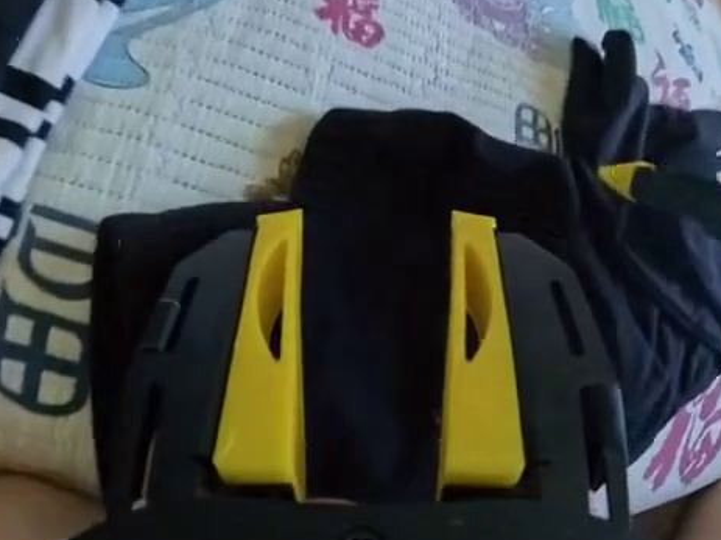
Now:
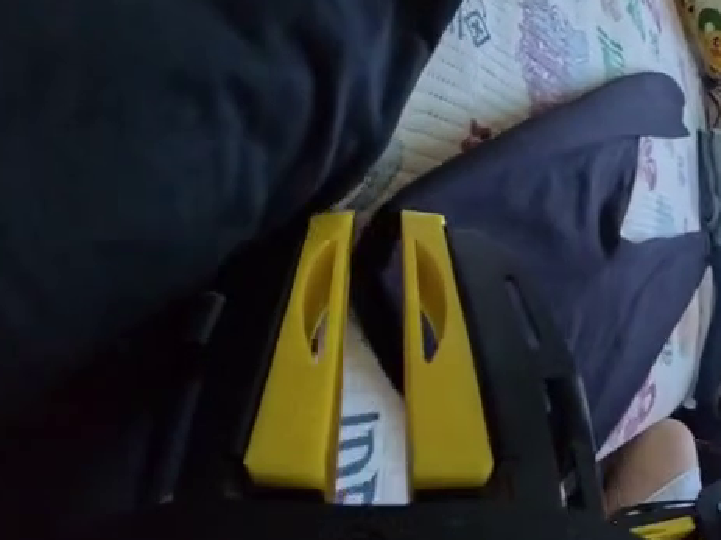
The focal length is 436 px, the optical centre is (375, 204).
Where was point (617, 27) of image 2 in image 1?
out of view
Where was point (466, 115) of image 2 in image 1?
out of view
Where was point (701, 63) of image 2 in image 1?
out of view
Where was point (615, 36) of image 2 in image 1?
out of view
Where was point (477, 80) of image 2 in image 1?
out of view
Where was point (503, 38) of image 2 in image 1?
out of view
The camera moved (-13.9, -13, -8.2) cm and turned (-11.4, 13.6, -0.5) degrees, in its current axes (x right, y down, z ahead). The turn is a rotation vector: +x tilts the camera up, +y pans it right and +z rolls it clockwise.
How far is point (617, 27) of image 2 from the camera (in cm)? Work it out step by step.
Same point in image 1: out of view, so can't triangulate
Depth ≈ 53.7 cm
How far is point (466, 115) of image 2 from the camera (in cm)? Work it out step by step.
Same point in image 1: out of view, so can't triangulate
Depth ≈ 29.2 cm
